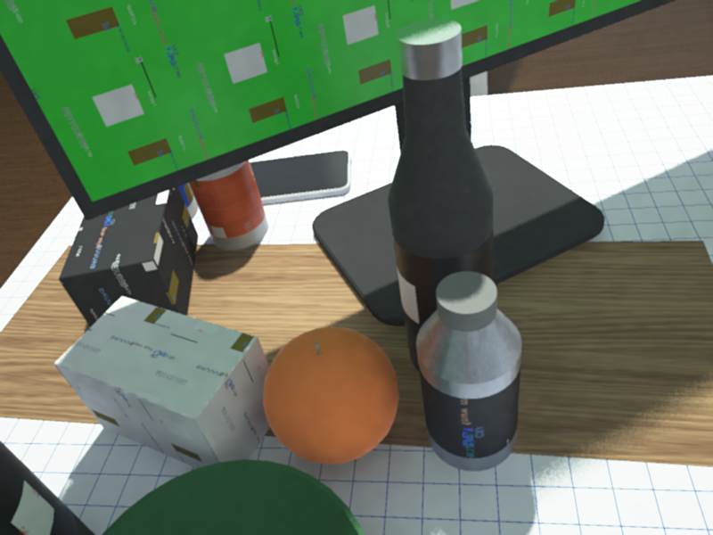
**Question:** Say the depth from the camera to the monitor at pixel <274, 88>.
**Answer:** 381 millimetres.

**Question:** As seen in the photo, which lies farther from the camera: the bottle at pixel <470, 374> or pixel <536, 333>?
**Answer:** Pixel <536, 333>.

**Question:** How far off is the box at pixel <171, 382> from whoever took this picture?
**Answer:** 348 millimetres.

